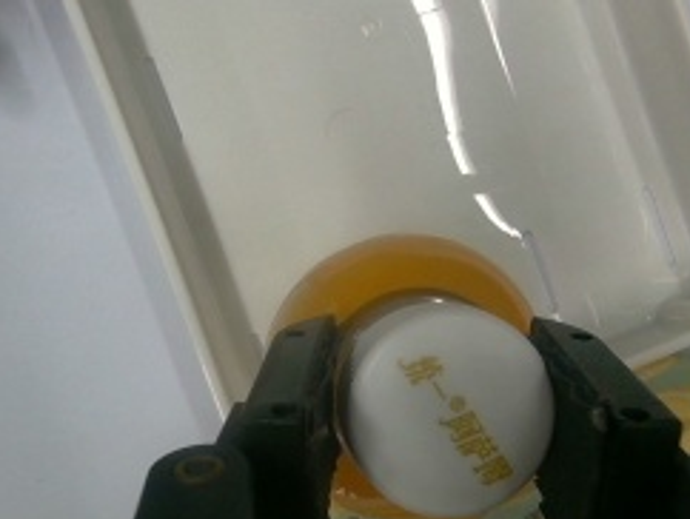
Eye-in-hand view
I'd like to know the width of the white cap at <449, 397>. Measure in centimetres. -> 3.1
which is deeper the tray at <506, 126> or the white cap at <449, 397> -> tray
